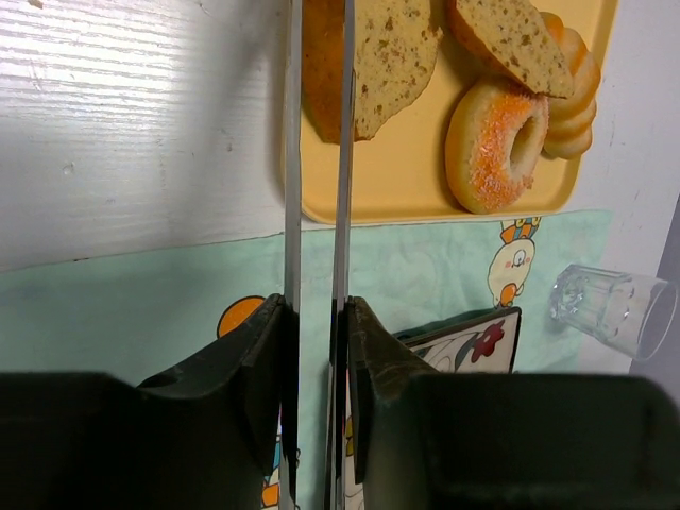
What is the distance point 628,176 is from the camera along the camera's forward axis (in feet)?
1.584

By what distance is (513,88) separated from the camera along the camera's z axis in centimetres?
25.8

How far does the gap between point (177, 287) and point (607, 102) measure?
1.431 ft

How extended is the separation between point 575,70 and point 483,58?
0.306ft

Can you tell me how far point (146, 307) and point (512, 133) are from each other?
0.237 metres

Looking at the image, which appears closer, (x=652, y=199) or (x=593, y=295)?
(x=593, y=295)

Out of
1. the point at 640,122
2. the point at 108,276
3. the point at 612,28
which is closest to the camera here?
the point at 108,276

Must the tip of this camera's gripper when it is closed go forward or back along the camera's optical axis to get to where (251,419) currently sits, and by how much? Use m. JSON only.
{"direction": "back", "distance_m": 0.065}

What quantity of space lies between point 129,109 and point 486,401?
0.182 m

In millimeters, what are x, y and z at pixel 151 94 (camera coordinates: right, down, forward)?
(-75, -69, 173)

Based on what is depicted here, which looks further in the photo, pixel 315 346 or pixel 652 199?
pixel 652 199

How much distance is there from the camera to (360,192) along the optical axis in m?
0.250

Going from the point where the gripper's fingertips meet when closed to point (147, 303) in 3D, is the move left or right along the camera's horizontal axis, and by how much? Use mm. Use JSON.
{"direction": "left", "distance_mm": 81}

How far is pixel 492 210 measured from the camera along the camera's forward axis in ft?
0.953

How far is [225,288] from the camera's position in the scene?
0.709 ft

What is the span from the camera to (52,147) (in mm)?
158

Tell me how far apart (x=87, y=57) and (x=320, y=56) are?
0.305 ft

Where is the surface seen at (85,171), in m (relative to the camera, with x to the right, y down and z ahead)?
(-0.099, -0.035, 0.166)

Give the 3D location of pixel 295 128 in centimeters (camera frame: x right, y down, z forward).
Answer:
(-1.8, -6.4, 20.4)

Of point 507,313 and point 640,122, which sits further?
point 640,122

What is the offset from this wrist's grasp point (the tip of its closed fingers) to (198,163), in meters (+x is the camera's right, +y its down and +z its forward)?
(-0.056, -0.061, 0.042)

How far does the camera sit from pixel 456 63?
0.876 feet

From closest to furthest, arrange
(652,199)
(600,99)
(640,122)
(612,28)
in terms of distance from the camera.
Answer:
(612,28), (600,99), (640,122), (652,199)

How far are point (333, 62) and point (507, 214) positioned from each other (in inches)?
8.79

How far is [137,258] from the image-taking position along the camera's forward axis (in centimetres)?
18.7

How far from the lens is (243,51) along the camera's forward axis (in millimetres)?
190

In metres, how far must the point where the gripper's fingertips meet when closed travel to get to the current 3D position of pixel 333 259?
0.104
